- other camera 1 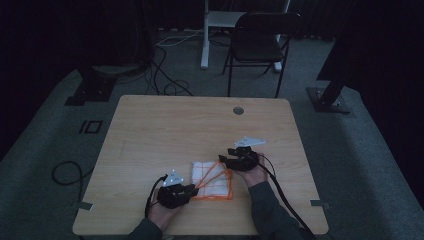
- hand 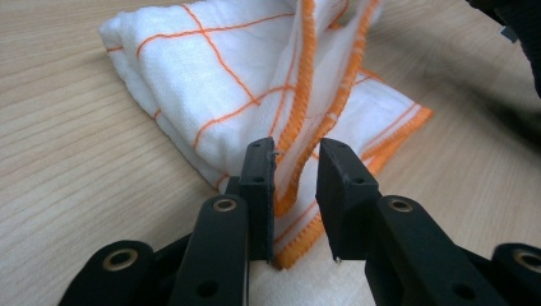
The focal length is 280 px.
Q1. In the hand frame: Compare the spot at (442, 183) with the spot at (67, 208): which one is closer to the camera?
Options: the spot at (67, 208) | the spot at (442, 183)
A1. the spot at (67, 208)

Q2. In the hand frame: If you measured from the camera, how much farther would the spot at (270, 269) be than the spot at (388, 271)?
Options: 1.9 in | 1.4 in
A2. 1.9 in

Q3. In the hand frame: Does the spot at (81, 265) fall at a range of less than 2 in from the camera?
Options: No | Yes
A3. No

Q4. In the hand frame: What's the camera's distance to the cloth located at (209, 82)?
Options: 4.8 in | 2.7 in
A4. 4.8 in

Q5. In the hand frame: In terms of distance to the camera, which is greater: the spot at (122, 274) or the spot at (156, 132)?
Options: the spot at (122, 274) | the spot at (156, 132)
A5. the spot at (156, 132)

